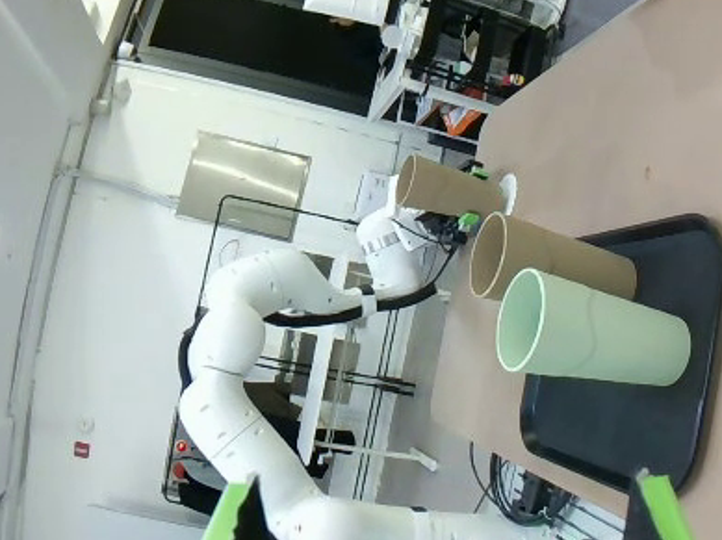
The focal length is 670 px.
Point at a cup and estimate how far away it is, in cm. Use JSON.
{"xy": [561, 329], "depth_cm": 51.1}
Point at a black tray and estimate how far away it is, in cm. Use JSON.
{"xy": [605, 431], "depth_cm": 66.6}
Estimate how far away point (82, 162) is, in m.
4.09
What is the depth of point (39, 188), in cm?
360.0
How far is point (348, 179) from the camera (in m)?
4.53
